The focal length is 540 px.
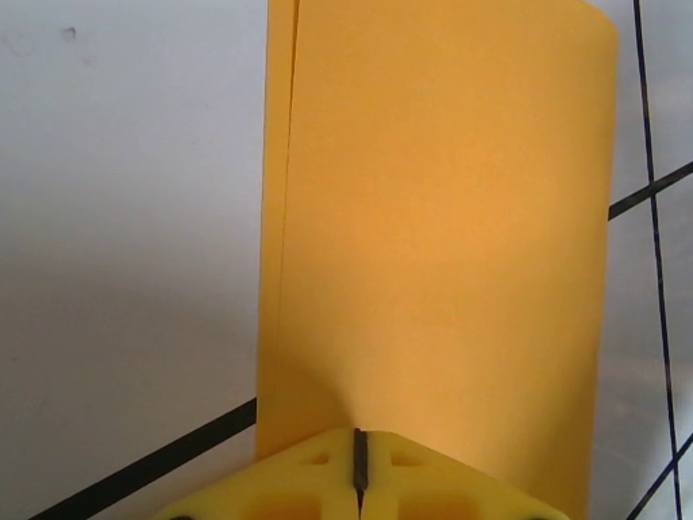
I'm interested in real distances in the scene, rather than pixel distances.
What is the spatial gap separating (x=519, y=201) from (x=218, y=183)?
74 millimetres

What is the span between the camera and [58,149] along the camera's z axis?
0.07 meters

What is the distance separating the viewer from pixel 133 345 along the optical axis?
0.07m

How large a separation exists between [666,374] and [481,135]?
0.12m

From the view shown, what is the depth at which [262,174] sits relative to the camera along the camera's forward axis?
0.08 m

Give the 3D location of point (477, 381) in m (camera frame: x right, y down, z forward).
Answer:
(0.029, 0.027, 0.117)

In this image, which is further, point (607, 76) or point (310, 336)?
point (607, 76)

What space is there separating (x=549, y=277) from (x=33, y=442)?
113mm

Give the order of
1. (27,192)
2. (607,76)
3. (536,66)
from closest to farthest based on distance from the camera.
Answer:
(27,192), (536,66), (607,76)

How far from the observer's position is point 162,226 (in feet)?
0.24

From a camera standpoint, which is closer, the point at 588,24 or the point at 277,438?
the point at 277,438

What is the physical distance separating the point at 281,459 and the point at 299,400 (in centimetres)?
1.1

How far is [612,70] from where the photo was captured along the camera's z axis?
5.79 inches

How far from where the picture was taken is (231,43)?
0.08m

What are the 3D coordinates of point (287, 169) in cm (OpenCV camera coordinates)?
(-0.9, -1.4, 8.5)

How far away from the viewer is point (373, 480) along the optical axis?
0.07 m

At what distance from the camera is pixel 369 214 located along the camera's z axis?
0.10 m

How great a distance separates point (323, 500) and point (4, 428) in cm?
4.0

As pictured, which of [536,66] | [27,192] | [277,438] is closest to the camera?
[27,192]

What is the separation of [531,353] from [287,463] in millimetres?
75

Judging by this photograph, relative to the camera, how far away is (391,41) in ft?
0.32

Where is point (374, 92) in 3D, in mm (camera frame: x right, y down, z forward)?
(5, -30, 95)

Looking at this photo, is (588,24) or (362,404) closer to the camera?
(362,404)
